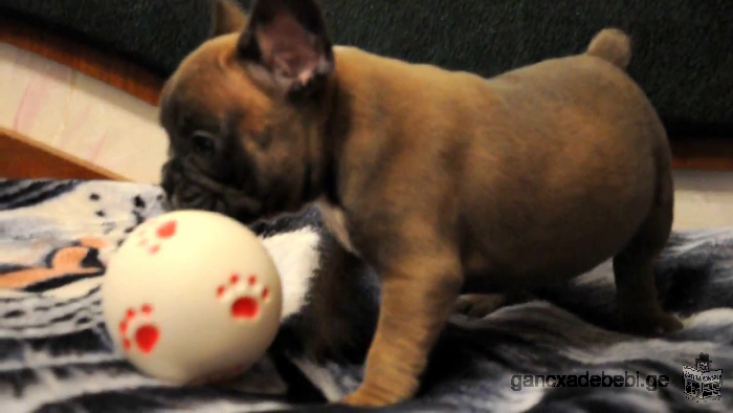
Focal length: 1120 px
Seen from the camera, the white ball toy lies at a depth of 46.1 cm.
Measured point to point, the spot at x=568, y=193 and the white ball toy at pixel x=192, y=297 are 18.6 cm apart.
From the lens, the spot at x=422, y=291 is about 48.7 cm away.
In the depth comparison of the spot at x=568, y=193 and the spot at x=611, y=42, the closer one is the spot at x=568, y=193.
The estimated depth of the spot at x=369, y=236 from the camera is 49.6 cm.
